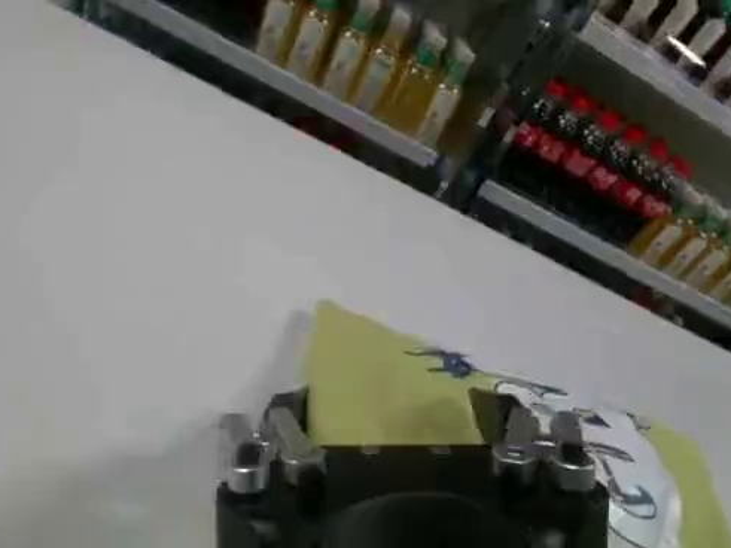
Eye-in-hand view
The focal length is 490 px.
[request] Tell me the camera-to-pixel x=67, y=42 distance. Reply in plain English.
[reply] The distance from the camera to pixel x=67, y=42 is 41.5 cm.
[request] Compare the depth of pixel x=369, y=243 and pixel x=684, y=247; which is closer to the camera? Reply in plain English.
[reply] In this photo, of pixel x=369, y=243 and pixel x=684, y=247, the one closer to the camera is pixel x=369, y=243.
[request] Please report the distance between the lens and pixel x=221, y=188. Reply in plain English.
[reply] Measured from the camera, pixel x=221, y=188 is 34.6 cm away.
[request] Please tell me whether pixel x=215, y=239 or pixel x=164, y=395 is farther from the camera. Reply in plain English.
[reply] Between pixel x=215, y=239 and pixel x=164, y=395, the greater distance from the camera belongs to pixel x=215, y=239.
